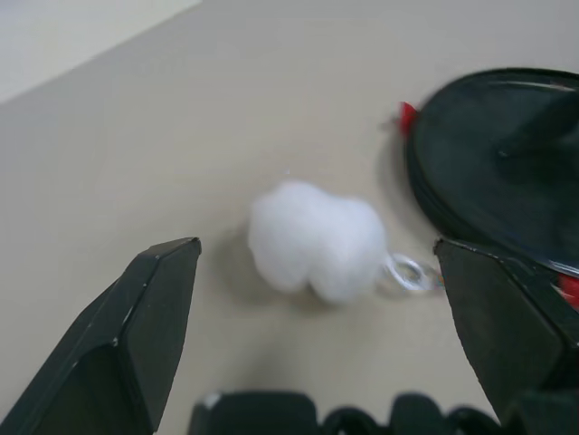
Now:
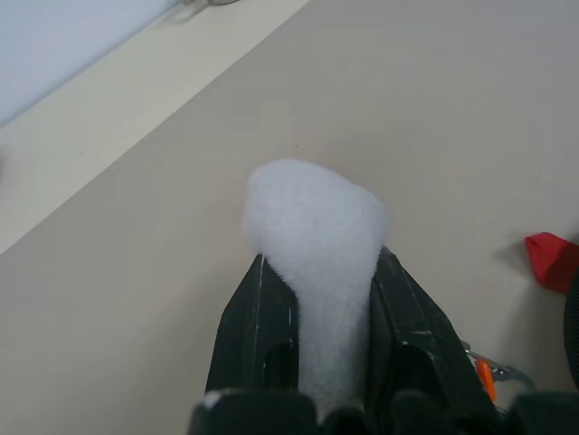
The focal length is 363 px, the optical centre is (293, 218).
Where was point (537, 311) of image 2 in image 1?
[393, 160]
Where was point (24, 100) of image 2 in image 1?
out of view
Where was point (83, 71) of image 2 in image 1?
out of view
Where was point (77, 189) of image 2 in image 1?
[3, 100]
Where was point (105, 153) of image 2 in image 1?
[34, 75]
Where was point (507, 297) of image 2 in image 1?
[376, 154]
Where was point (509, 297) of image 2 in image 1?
[377, 154]
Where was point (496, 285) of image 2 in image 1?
[369, 149]
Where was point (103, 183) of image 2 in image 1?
[35, 96]
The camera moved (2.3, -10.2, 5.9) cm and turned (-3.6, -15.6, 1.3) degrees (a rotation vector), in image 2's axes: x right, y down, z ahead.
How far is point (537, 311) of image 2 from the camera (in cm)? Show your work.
Same point in image 1: (393, 160)
Lens distortion: small
With the camera's turn undone = (393, 160) rotated by (3.6, 15.6, -1.3) degrees = (512, 124)
Shift in y = 124 - 311 = -187 px
Pixels from centre = 124 - 218 = -94 px
Depth = (focal length * move down - pixels from centre * move ahead) / shift = (363 * (-10.2) - (-94) * 5.9) / (-187) = (-3702.6 - (-554.6)) / (-187) = -3148 / (-187) = 16.8 cm
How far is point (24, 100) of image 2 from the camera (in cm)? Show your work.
Same point in image 1: out of view, so can't triangulate
Depth: about 45.2 cm
